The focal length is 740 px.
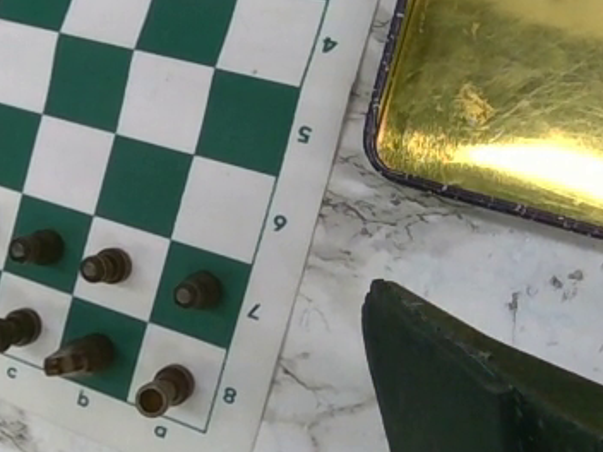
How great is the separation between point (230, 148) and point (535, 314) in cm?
13.2

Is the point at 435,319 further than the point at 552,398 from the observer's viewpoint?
Yes

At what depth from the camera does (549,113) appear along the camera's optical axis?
0.287 m

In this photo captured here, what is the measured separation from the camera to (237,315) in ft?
1.014

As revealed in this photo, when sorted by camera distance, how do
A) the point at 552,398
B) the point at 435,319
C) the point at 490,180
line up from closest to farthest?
1. the point at 552,398
2. the point at 435,319
3. the point at 490,180

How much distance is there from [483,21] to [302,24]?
0.068 m

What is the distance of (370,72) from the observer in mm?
299

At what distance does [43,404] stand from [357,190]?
0.168m

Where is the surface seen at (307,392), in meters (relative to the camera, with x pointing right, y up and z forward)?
(0.001, -0.067, 0.307)

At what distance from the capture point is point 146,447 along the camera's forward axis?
31.7cm

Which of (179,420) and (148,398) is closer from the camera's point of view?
(148,398)

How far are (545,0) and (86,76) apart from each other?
0.605ft

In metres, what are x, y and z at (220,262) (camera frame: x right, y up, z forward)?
(-0.035, -0.015, 0.309)

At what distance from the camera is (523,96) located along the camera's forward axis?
288 mm

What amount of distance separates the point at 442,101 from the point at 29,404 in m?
0.220

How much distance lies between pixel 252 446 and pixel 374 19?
7.04 inches

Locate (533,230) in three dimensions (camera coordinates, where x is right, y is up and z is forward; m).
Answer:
(0.084, -0.001, 0.294)

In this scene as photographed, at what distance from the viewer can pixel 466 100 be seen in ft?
0.951

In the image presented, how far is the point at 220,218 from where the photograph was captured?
30.9cm

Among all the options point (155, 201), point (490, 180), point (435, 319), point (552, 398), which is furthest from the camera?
point (155, 201)

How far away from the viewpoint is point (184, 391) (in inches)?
12.13

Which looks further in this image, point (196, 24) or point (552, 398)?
point (196, 24)

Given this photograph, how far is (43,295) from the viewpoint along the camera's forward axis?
32.2cm
